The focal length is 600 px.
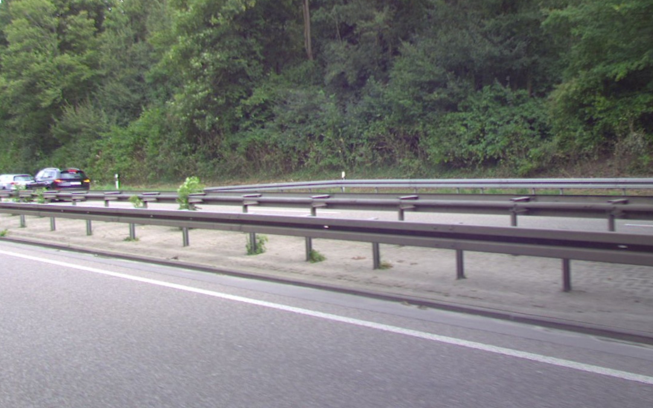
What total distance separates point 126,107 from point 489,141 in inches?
1433

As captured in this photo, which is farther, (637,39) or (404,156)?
(404,156)

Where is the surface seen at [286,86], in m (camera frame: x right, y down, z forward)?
(-2.56, -7.52, 39.20)

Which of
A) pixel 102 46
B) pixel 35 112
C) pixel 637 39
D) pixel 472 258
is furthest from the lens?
pixel 35 112

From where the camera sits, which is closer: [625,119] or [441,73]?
[625,119]

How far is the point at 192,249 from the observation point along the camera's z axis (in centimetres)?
1129

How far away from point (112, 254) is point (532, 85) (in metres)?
21.7

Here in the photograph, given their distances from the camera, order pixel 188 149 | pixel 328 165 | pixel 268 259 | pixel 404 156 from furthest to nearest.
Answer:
pixel 188 149, pixel 328 165, pixel 404 156, pixel 268 259

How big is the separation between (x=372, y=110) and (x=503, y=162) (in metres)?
8.19

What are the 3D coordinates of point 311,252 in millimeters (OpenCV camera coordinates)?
(-215, 708, 9164)

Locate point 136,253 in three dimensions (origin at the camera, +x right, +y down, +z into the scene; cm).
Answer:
(-357, 88, 1150)

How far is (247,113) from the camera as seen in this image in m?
39.1

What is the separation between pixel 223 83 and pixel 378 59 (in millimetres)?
10206

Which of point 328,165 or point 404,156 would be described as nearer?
point 404,156

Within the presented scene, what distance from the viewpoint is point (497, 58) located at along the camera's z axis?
25.8 m

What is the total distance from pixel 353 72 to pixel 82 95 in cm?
3326

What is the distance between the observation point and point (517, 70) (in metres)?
25.8

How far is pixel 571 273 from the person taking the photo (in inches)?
284

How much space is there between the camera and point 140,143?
45634 mm

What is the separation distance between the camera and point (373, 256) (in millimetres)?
9191

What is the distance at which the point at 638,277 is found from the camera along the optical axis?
668 centimetres

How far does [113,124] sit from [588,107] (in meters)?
38.4

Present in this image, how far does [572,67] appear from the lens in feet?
86.0
